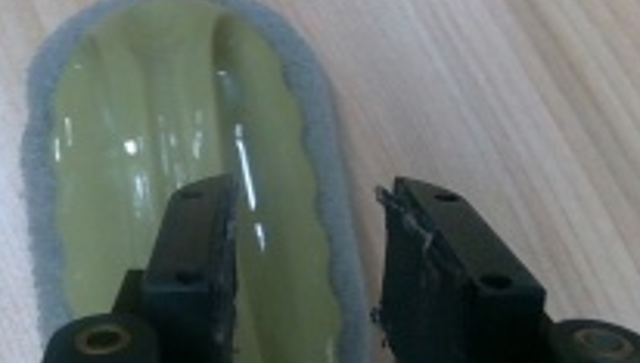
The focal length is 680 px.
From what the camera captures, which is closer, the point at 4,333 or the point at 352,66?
the point at 4,333

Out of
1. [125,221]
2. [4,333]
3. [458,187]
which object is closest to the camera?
[125,221]

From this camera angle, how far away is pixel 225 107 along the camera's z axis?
0.158 meters

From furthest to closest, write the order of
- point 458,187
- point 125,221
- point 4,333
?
point 458,187 > point 4,333 > point 125,221

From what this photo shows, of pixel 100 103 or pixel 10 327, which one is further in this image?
pixel 10 327

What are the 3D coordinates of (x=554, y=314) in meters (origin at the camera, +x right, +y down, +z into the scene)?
(0.064, 0.037, 0.192)

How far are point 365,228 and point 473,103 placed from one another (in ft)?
0.161

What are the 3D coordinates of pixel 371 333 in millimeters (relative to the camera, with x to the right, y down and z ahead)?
(12, 38, 171)

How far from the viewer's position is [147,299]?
74 mm

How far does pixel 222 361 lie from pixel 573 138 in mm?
156

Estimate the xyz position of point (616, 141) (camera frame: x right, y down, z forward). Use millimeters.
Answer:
(85, -11, 205)

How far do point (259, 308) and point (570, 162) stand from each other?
0.105 m

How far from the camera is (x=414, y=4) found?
207 millimetres

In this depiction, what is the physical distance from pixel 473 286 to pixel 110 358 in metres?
0.040

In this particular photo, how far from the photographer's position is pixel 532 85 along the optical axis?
20.6 centimetres

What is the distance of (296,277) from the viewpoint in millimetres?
157

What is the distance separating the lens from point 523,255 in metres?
0.195

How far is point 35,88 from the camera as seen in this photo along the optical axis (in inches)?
6.61

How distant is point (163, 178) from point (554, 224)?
113mm

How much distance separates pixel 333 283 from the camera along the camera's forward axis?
16.4 cm

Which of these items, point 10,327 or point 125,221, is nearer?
point 125,221

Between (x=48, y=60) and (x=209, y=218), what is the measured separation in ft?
0.342

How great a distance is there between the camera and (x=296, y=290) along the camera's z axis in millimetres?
156
